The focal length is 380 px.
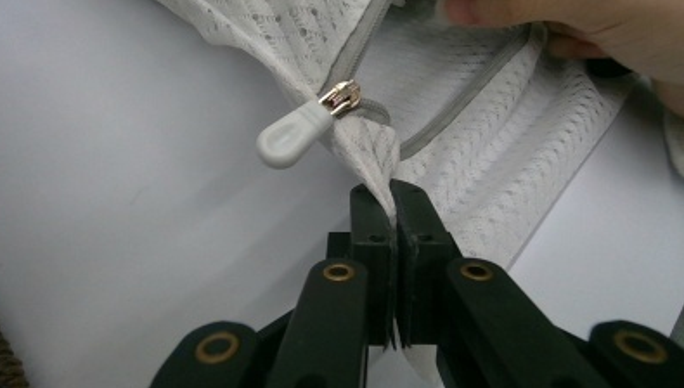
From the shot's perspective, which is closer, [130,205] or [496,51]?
[130,205]

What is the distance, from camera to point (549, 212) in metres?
0.167

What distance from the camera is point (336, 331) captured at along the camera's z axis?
5.7cm

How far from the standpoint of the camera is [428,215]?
0.293ft

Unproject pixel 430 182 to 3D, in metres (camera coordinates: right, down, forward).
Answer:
(0.035, -0.005, 0.149)

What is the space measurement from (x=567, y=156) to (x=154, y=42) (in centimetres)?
19.8

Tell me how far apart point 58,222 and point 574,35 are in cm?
23.4

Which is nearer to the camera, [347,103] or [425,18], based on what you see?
[347,103]

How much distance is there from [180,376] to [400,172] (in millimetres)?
109

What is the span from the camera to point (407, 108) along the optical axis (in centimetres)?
16.7

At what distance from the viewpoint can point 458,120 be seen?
6.55 inches

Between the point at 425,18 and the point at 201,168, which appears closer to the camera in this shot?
the point at 201,168

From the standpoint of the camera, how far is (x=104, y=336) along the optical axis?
0.354 feet

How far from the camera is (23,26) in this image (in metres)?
0.172

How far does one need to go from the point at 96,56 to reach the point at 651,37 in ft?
0.762

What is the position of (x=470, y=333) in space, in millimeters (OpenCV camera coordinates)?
(21, 23, 61)

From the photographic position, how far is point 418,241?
0.078 metres

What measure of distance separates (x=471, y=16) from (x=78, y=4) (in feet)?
0.612

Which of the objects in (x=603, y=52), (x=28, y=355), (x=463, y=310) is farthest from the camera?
(x=603, y=52)

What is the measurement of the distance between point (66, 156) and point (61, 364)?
0.243 ft

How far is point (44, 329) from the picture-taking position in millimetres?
108

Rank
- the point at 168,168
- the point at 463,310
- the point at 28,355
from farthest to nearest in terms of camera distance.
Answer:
1. the point at 168,168
2. the point at 28,355
3. the point at 463,310

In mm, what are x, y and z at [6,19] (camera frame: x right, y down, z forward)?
(-156, -81, 174)
